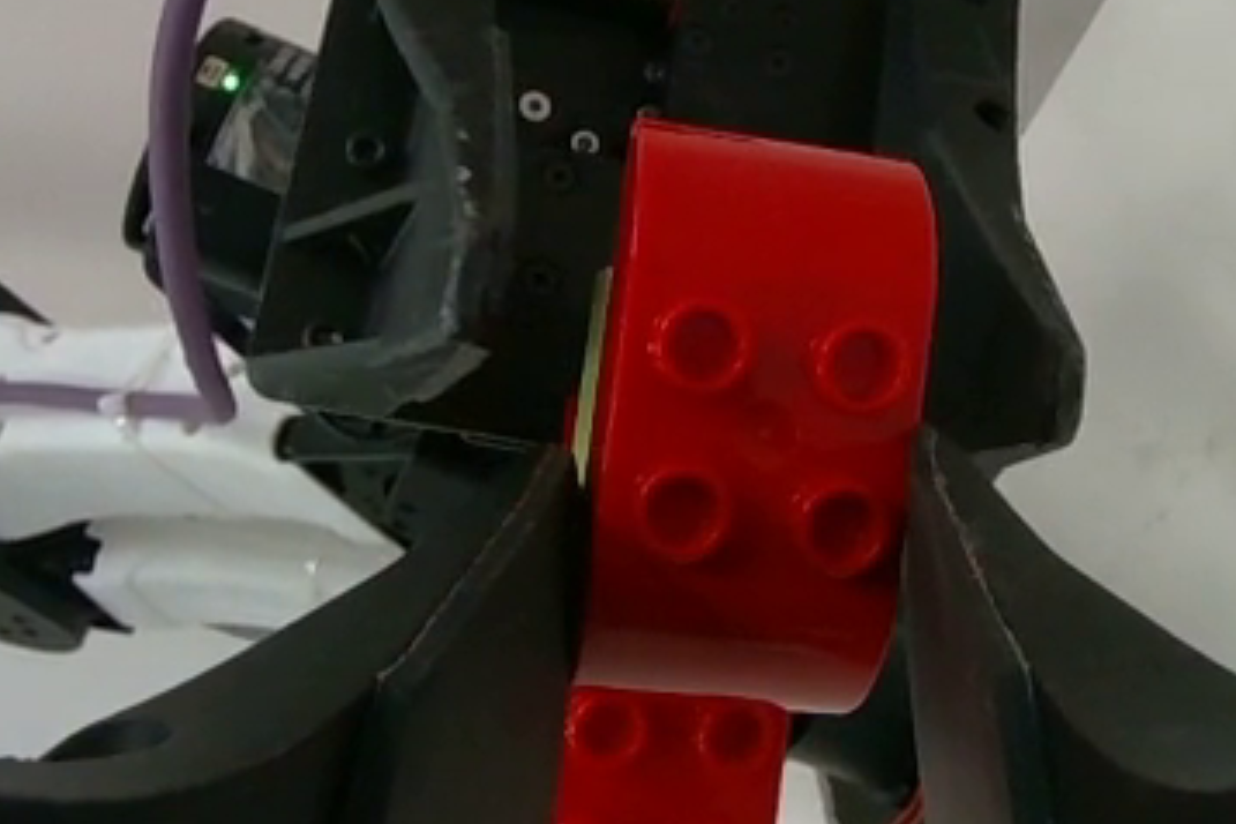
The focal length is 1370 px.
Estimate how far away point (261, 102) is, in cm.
28.9
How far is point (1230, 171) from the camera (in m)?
0.51
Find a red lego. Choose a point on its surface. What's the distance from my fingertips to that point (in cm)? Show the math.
Where the fingertips would meet: pixel (744, 464), depth ≈ 14.9 cm
Red lego: pixel (773, 292), depth ≈ 13.8 cm
Forward = object depth - fingertip depth = 13.8 - 14.9 = -1.1 cm
Right of the fingertips ≈ 0.3 cm
Down from the fingertips ≈ -1.9 cm
Total distance = √(forward² + right² + down²) = √((-1.1)² + 0.3² + (-1.9)²) = 2.2 cm
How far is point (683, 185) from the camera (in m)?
0.14
